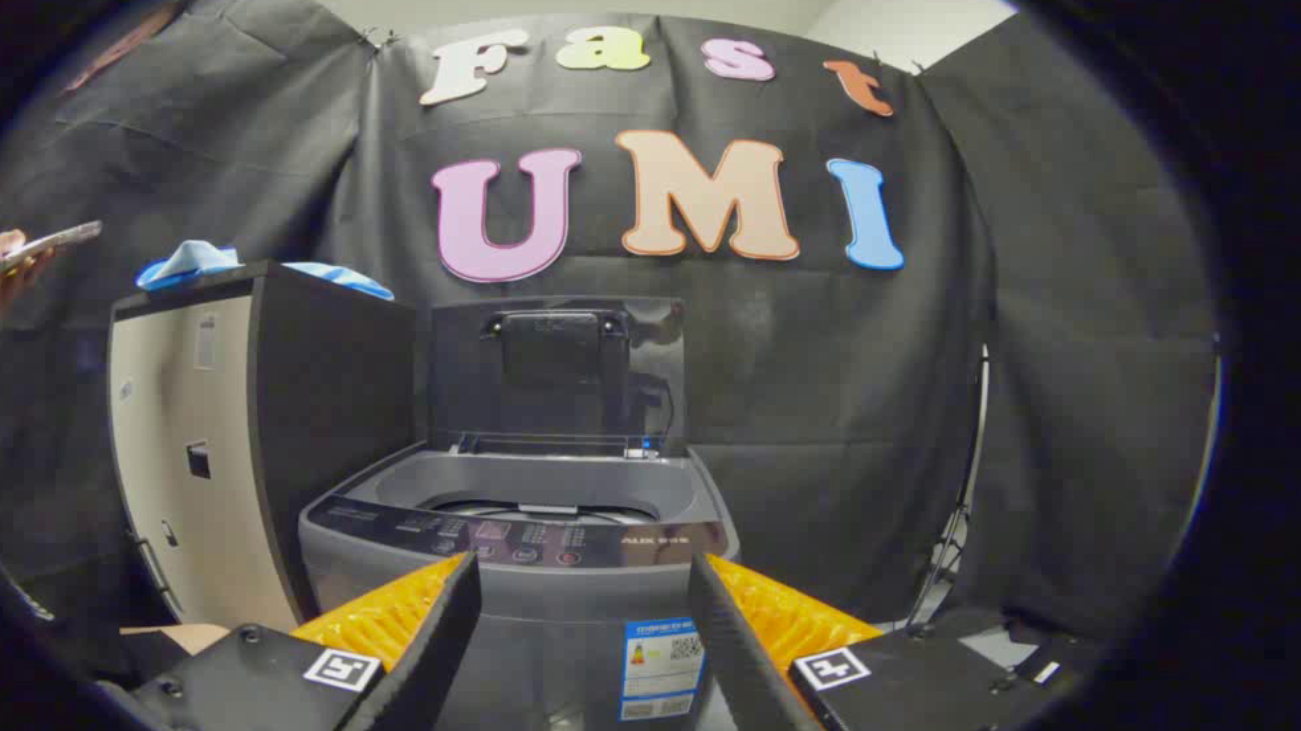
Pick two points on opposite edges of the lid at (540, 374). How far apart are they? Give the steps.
True size ≈ 33.9 cm
Opposite edges: (430, 373), (683, 377)
Size in pixels = √((683 - 430)² + (377 - 373)²) = 253 px
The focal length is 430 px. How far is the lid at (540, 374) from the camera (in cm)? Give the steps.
Depth = focal length × true size / size in pixels = 430 × 33.9 / 253 = 57.6 cm
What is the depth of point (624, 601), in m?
0.24
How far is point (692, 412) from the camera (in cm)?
72.5
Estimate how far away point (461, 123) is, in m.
0.74
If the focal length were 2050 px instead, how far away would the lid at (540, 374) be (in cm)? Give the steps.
Depth = focal length × true size / size in pixels = 2050 × 33.9 / 253 = 274.7 cm
